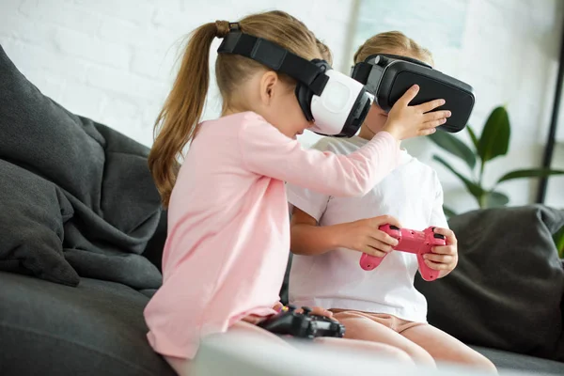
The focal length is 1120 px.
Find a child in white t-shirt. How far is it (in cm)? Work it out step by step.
Pixel: (360, 232)
Edges: (357, 52), (385, 342)
Size in the image = √((385 - 357)² + (342 - 52)²) = 291 px
Real size ≈ 54.8 cm
Distance from the camera = focal length · real size / size in the image = 1120 · 54.8 / 291 = 210.9 cm
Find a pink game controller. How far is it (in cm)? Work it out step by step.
Pixel: (410, 246)
Edges: (362, 254), (446, 243)
Size in the image = √((446 - 362)² + (254 - 243)²) = 85 px
Real size ≈ 14.7 cm
Distance from the camera = focal length · real size / size in the image = 1120 · 14.7 / 85 = 193.7 cm
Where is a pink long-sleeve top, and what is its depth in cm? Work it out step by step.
Pixel: (241, 223)
Edges: (148, 339), (380, 133)
Size in the image = √((380 - 148)² + (339 - 133)²) = 310 px
Real size ≈ 50.7 cm
Distance from the camera = focal length · real size / size in the image = 1120 · 50.7 / 310 = 183.2 cm
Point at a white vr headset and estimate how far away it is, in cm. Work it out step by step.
Pixel: (313, 84)
Edges: (230, 31), (362, 121)
Size in the image = √((362 - 230)² + (121 - 31)²) = 160 px
Real size ≈ 27.1 cm
Distance from the camera = focal length · real size / size in the image = 1120 · 27.1 / 160 = 189.7 cm
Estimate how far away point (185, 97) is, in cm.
200.1
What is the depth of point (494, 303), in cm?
260.4
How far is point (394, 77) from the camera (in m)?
2.007
